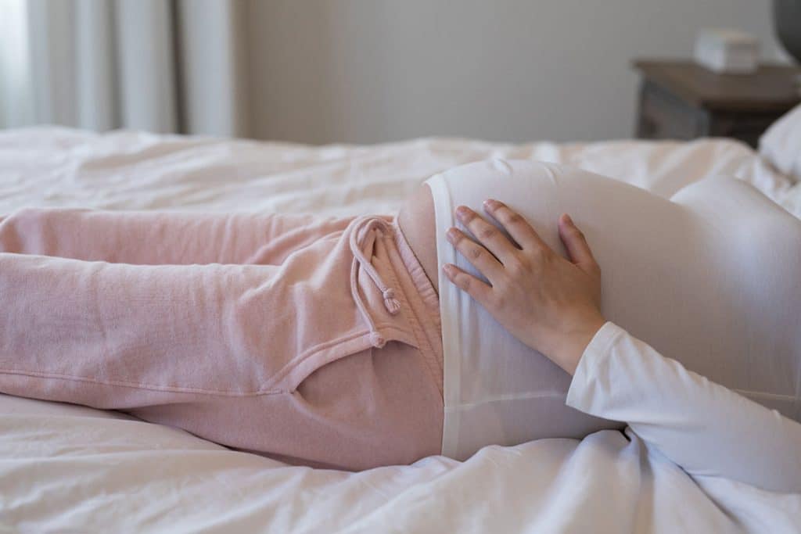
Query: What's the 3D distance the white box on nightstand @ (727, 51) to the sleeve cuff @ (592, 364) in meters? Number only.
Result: 1.55
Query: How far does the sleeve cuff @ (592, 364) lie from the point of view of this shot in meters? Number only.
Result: 1.22
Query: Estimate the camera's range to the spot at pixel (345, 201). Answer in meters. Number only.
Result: 1.80
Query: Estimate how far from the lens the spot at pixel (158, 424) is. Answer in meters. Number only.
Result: 1.30
